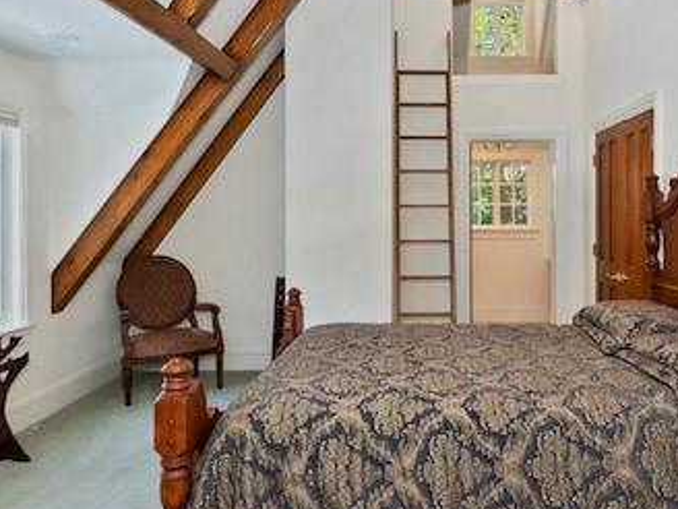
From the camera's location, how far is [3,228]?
4.03m

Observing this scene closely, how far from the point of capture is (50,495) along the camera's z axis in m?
3.14

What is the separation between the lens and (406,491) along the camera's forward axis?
178 centimetres

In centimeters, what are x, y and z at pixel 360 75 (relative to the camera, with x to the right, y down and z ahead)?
(17, -125, 410)

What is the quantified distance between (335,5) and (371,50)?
1.33ft

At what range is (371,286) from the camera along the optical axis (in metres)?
4.15

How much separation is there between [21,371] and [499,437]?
3.23 meters

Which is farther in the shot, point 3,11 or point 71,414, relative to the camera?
point 71,414

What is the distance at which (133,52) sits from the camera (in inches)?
141

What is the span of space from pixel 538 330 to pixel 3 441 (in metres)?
2.94

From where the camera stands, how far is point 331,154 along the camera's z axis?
4151 mm

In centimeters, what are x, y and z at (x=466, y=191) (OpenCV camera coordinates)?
(107, -53, 483)

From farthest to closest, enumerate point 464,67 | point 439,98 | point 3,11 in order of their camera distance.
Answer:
point 464,67 > point 439,98 > point 3,11

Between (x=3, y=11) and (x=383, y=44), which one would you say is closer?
(x=3, y=11)

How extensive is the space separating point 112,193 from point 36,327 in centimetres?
98

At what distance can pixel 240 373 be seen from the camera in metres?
5.26

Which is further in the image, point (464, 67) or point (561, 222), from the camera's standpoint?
point (464, 67)

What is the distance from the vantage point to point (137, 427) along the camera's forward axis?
4.03m

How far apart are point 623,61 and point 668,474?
9.47ft

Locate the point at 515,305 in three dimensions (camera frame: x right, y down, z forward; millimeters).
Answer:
(2087, 586, 6777)

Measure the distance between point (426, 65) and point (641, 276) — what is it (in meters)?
2.58

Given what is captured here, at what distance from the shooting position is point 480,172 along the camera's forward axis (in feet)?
22.5

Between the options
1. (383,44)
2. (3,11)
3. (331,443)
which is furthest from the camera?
(383,44)
